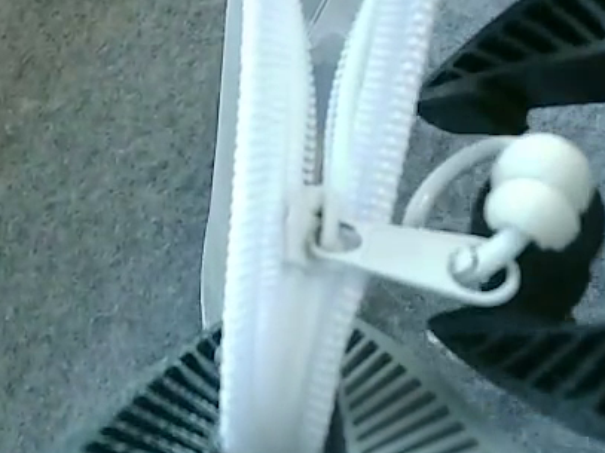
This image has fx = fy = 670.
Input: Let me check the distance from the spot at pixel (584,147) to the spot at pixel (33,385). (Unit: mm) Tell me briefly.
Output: Roughly 259 millimetres.
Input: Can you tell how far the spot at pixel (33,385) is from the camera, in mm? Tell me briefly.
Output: Roughly 313 millimetres.
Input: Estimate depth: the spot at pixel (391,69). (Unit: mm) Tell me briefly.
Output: Roughly 96 millimetres from the viewpoint.
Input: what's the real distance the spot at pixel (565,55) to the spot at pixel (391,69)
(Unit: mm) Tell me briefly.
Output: Somewhere around 34 millimetres.
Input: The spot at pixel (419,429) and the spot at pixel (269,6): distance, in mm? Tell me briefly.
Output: Around 63 millimetres.
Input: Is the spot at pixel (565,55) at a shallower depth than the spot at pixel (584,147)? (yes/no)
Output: yes
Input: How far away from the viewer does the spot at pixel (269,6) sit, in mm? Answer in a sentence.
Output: I'd estimate 94 millimetres.
